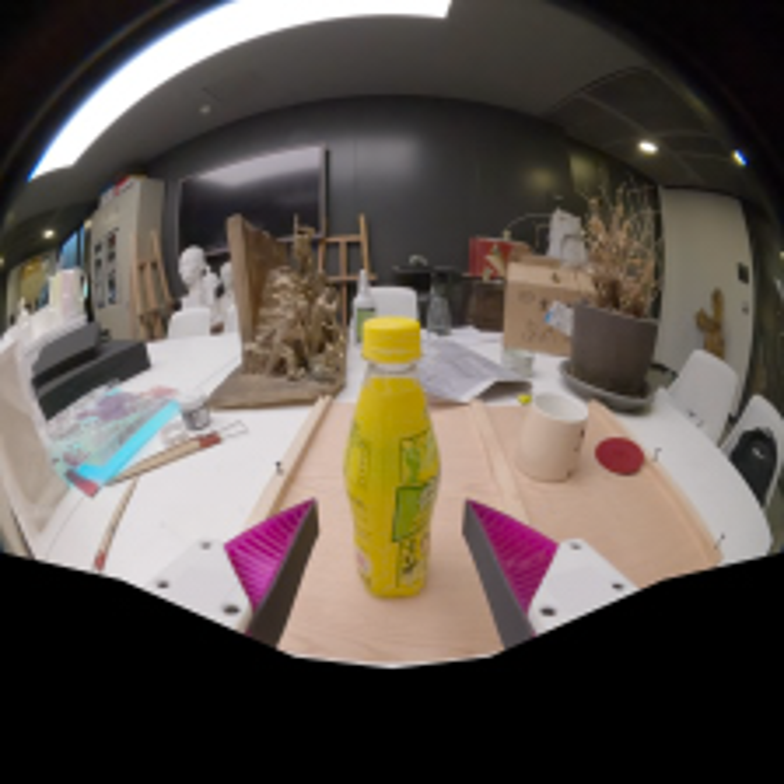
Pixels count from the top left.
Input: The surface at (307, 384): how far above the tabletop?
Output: 35 mm
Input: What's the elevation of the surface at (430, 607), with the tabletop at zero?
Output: 0 mm
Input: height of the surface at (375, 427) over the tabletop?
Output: 175 mm
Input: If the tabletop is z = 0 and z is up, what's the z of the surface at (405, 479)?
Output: 146 mm
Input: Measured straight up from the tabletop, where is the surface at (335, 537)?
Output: 0 mm
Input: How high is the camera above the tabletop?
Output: 260 mm
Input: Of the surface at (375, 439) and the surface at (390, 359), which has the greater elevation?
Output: the surface at (390, 359)
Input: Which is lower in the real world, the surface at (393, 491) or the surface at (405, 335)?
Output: the surface at (393, 491)
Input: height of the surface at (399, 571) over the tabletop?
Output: 54 mm
